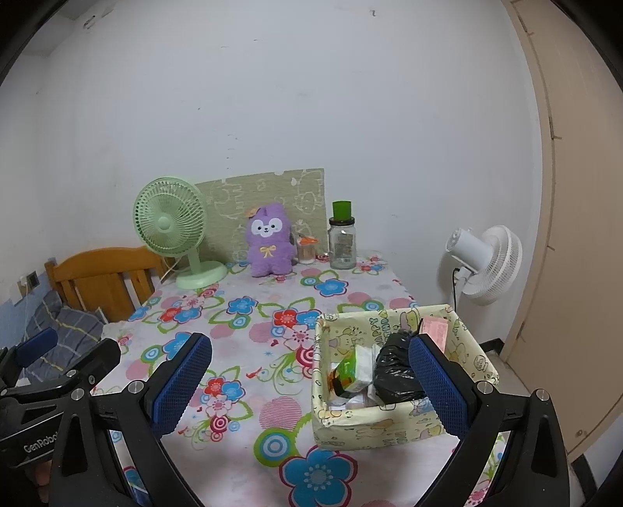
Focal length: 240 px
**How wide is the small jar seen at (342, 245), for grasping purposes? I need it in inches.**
3.0

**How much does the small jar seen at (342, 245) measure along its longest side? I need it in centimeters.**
18.8

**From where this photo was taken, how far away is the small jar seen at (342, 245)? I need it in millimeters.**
652

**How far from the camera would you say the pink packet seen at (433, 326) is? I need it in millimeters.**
253

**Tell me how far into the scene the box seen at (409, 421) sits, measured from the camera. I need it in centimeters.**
17.5

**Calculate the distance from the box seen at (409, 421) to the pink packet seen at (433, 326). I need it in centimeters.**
12.0

